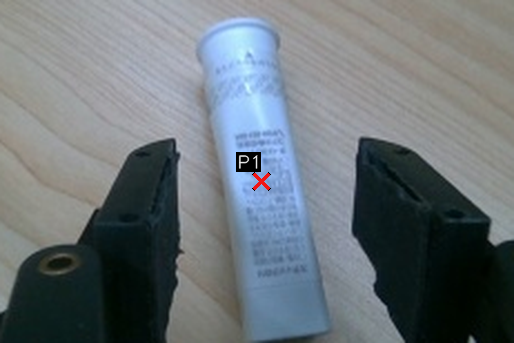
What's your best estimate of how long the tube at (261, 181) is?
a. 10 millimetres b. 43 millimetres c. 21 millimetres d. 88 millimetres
d.
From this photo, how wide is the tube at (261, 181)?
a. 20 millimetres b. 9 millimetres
a.
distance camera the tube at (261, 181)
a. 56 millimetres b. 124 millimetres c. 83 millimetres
b.
